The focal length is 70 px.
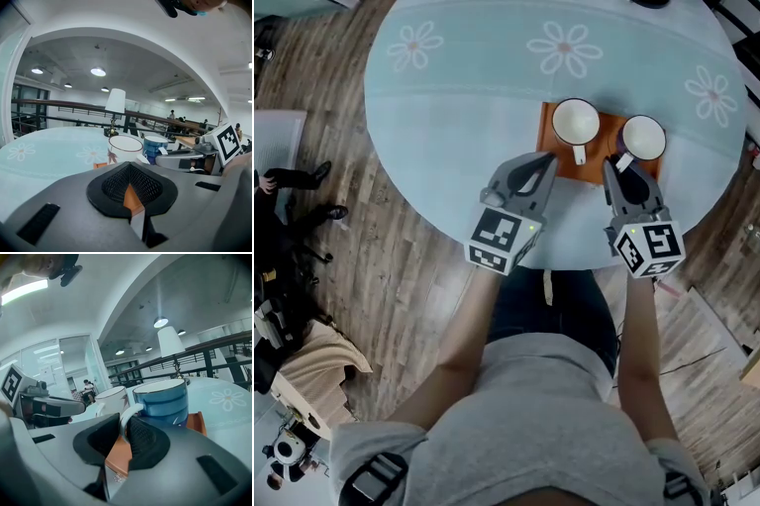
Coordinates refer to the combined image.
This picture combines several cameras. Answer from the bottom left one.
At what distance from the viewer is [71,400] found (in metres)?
0.12

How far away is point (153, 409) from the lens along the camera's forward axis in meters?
0.09

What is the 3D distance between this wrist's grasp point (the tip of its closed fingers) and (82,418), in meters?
0.47

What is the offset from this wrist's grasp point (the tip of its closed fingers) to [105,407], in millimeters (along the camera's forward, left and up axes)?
(32, 31, -4)

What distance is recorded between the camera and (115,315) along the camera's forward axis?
1.21 meters

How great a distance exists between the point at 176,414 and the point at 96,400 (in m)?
0.14

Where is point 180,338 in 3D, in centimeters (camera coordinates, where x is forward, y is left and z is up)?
(380.7, -357.1, 266.9)

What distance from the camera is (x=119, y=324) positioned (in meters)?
2.80

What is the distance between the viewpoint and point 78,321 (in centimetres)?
161.4

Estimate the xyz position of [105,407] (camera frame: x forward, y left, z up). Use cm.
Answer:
(14.0, 3.9, -5.5)

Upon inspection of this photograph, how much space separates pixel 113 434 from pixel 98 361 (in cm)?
207.5

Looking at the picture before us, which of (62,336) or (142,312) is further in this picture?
(142,312)

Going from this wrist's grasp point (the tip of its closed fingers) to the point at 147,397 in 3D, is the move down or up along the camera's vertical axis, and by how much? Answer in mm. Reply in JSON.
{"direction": "up", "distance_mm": 26}

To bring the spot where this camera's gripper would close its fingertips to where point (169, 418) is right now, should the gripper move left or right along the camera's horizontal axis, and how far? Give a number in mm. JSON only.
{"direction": "right", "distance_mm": 70}

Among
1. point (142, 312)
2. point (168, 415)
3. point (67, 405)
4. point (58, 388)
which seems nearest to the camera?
point (168, 415)

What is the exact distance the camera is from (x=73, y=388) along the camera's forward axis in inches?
148.42

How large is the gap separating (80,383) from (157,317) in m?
4.67

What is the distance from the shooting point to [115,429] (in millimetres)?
90

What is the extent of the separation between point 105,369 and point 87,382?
69.53 inches

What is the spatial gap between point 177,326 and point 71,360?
20.990 feet

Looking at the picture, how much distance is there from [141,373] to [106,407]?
6.73 meters

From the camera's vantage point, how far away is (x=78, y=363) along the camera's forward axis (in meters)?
3.65

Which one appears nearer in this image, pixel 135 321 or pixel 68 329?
pixel 68 329

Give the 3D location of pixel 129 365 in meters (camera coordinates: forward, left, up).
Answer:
(5.540, -0.244, 1.137)

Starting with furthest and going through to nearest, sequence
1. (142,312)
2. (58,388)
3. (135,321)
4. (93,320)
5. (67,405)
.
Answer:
(135,321)
(142,312)
(93,320)
(58,388)
(67,405)

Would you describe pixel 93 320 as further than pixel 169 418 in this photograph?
Yes

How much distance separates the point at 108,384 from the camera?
2043 mm
